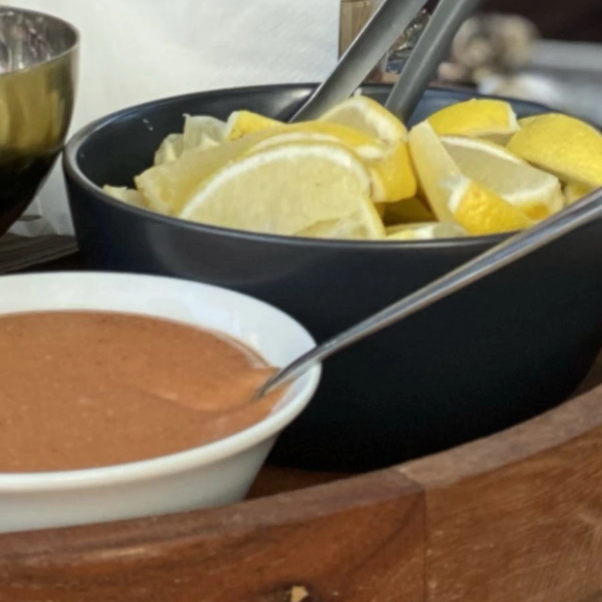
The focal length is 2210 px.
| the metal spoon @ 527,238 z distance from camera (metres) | 0.48 |
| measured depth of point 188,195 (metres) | 0.54 |
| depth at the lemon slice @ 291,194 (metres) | 0.53 |
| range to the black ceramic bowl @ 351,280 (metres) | 0.51 |
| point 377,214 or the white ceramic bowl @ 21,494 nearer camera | white ceramic bowl @ 21,494 |
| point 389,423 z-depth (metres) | 0.53 |
